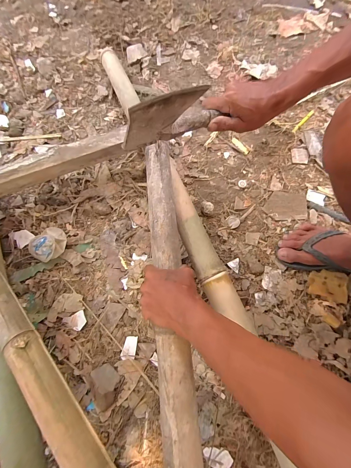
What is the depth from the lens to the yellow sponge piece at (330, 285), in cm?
51.9
